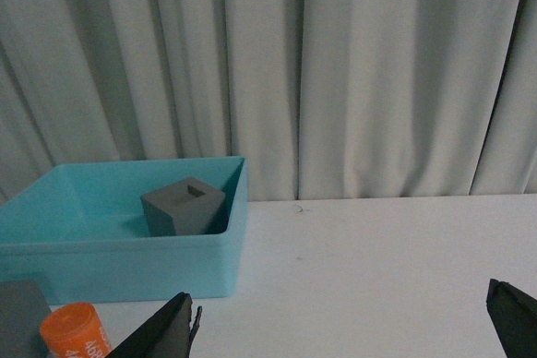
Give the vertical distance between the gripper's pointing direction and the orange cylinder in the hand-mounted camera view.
down 188 millimeters

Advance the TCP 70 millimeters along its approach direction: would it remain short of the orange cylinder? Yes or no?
yes

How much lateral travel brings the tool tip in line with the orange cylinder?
left 209 millimeters

